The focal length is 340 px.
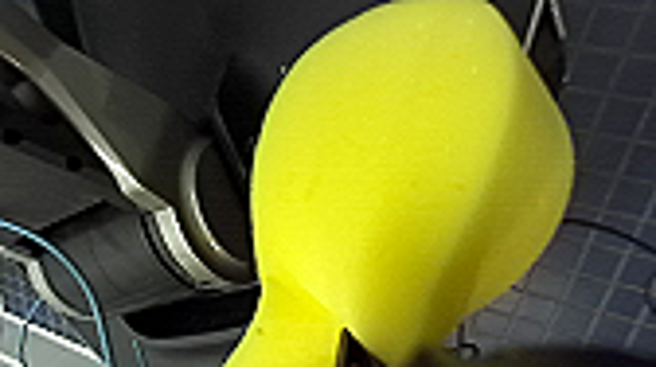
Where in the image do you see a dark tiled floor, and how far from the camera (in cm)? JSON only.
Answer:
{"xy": [615, 119], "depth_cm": 46.3}

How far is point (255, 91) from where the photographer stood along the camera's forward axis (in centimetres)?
27.0

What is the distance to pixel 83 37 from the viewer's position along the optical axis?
0.390 m

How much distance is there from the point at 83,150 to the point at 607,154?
61.2 cm

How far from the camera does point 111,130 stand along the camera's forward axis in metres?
0.198

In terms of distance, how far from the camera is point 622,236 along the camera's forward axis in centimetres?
50.0

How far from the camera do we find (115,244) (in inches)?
9.22

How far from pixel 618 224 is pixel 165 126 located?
615 millimetres

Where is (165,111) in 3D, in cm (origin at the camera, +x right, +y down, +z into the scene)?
(-10.4, -5.2, 23.3)

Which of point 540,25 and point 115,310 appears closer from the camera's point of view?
point 540,25

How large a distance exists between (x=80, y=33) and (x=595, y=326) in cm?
84.3

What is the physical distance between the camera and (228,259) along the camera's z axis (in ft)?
0.760

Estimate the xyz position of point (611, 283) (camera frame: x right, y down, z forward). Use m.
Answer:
(0.451, 0.149, 0.522)

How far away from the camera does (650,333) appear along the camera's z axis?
1.729 ft

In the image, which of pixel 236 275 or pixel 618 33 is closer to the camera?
pixel 236 275

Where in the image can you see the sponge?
(411,185)

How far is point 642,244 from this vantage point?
494 mm

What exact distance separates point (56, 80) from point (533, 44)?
286mm

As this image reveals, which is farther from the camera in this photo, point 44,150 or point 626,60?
point 626,60
